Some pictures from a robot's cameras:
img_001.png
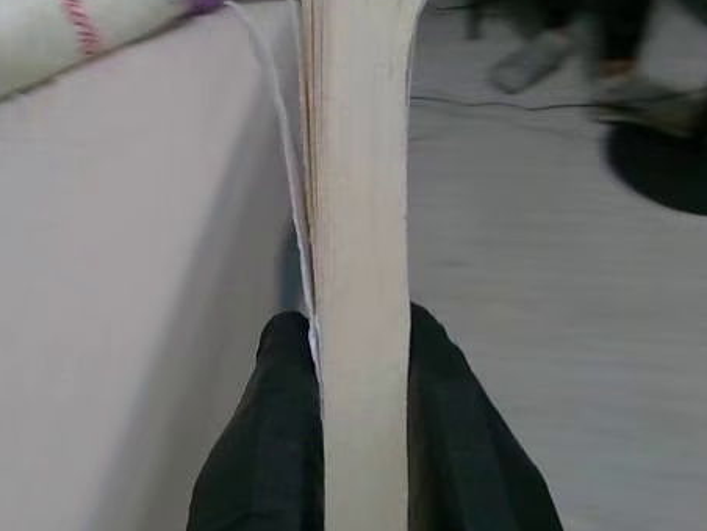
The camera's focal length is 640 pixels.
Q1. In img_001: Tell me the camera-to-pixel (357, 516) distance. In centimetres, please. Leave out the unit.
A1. 7.3

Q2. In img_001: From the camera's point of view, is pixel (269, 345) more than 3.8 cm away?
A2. yes

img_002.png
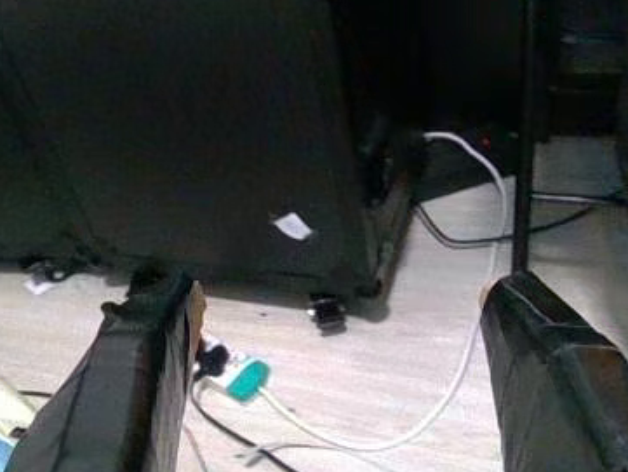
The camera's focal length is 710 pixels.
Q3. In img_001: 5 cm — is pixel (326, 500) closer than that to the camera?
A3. no

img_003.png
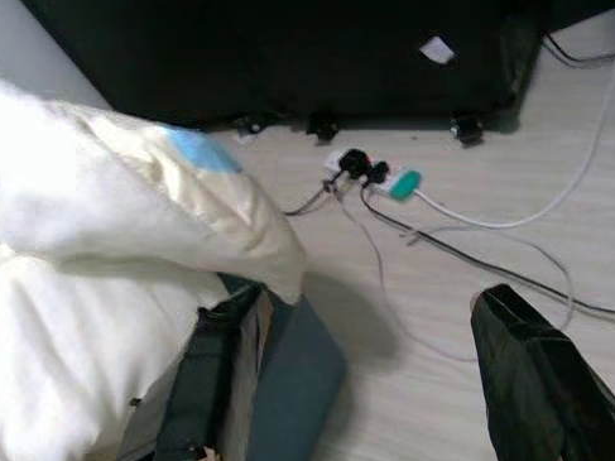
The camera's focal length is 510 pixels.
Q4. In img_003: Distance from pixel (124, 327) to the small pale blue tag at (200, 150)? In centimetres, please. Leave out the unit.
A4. 12.4

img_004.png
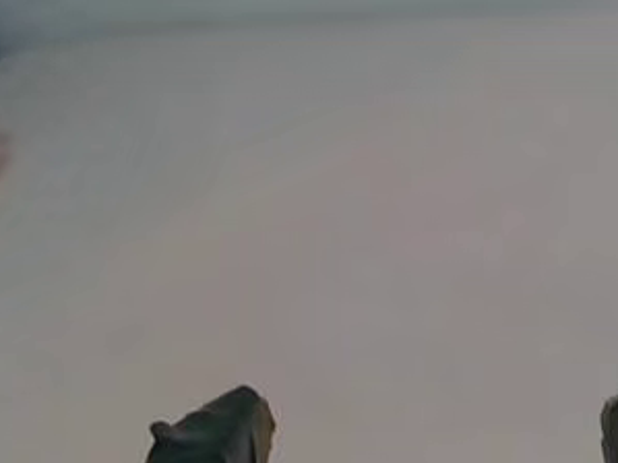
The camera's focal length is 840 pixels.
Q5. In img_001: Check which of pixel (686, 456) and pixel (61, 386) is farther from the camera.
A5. pixel (686, 456)

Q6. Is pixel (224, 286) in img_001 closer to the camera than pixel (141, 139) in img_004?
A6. yes

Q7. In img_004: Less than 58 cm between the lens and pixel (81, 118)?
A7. no

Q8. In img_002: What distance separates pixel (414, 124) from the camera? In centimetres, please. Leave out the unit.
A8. 102.1

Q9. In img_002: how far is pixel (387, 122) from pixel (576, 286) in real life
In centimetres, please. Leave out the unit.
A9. 33.6

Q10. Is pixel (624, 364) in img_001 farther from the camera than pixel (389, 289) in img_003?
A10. yes

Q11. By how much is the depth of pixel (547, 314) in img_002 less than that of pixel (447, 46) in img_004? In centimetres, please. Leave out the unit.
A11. 75.1

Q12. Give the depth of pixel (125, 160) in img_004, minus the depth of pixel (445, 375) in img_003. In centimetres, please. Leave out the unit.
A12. 23.6

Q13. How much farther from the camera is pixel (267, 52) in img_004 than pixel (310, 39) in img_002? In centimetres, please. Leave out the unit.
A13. 29.0

